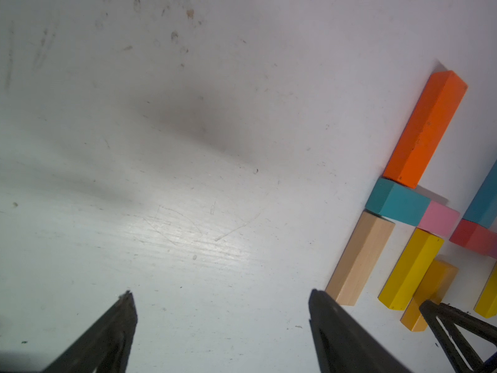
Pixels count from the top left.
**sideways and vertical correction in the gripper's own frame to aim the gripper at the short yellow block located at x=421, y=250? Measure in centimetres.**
The alignment correction needed for the short yellow block located at x=421, y=250 in gripper coordinates is 20.6 cm to the right and 7.1 cm down.

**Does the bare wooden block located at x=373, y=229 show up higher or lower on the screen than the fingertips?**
In the photo, the bare wooden block located at x=373, y=229 appears higher than the fingertips.

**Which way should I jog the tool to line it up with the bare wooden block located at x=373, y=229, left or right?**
Relative to the end effector, the bare wooden block located at x=373, y=229 falls on the right.

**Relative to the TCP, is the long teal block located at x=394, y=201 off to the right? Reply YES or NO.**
YES

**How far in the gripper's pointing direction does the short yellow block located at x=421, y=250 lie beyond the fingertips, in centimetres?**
The approach depth from the fingertips to the short yellow block located at x=421, y=250 is about 10.5 cm.

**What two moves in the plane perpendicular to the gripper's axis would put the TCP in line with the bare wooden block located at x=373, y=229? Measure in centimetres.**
The sideways and vertical offset from the gripper's axis to the bare wooden block located at x=373, y=229 is 13.1 cm to the right and 3.1 cm down.

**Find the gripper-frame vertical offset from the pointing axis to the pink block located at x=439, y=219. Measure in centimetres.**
For the arm to point straight at the pink block located at x=439, y=219, its up/down shift in the gripper's own frame is 3.9 cm down.

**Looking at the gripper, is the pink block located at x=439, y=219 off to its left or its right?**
The lateral correction needed for the pink block located at x=439, y=219 is to the right.

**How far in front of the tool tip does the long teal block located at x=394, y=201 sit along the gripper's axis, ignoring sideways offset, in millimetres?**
The gripper's remaining advance to be level with the long teal block located at x=394, y=201 is 94 mm.

